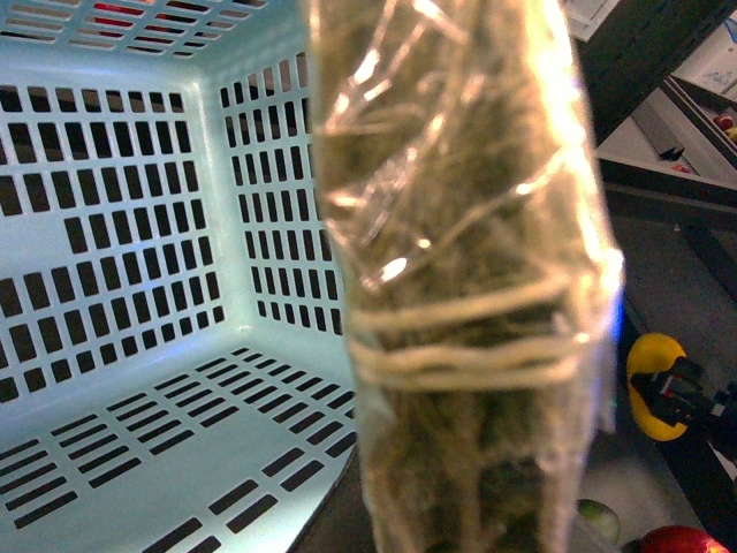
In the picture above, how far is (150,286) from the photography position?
290 millimetres

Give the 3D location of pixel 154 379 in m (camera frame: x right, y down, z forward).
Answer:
(-0.150, 0.068, 0.320)

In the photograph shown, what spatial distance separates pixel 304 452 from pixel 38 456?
0.163 meters

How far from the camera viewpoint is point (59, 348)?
0.870 feet

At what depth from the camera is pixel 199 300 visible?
0.334m

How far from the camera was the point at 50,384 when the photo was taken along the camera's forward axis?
274 mm

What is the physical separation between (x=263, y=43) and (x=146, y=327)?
18.9 centimetres

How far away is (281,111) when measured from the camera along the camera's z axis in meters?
0.270

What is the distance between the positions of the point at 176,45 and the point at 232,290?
0.547 feet

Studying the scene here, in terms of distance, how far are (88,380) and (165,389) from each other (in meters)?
0.049

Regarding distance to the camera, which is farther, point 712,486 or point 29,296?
point 29,296

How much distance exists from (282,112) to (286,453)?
18.9cm

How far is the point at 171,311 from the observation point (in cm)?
31.2

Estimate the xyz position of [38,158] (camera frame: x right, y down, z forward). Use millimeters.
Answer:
(-176, -66, 243)

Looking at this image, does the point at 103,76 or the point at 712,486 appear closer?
the point at 712,486

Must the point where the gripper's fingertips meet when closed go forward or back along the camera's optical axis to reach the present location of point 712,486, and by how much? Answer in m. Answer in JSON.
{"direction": "back", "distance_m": 0.026}

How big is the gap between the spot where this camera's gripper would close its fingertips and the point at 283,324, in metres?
0.243

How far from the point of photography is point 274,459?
22.0 cm

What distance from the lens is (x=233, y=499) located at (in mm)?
229

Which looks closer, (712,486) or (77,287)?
(712,486)

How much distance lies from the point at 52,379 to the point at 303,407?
156 millimetres

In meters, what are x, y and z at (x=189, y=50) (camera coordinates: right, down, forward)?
(-0.105, -0.136, 0.267)

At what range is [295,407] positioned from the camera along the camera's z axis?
263 mm

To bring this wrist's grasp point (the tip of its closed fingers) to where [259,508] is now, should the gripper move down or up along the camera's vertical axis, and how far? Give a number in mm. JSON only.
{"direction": "down", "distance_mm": 94}

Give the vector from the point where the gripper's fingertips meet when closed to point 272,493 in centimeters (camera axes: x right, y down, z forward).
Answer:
(-5.4, 7.8, 10.7)
